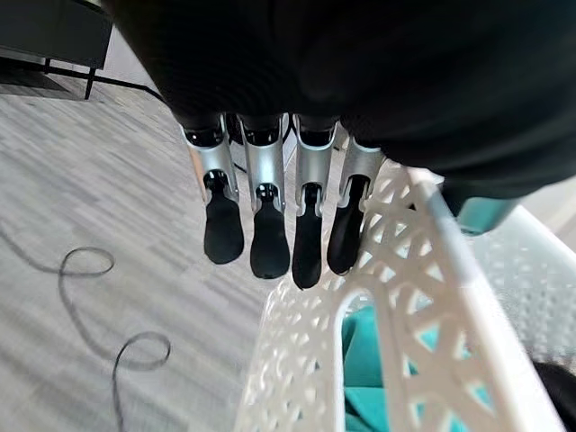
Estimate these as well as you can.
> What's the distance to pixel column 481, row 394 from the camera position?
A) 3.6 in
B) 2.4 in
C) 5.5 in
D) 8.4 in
B
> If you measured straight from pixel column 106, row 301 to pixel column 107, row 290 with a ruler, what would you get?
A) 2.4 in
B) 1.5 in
B
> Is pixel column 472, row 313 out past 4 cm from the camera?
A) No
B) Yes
B
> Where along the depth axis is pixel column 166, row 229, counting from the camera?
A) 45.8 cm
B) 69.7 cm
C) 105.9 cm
C
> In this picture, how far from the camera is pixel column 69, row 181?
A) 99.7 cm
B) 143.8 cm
A
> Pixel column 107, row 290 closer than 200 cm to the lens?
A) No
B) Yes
B
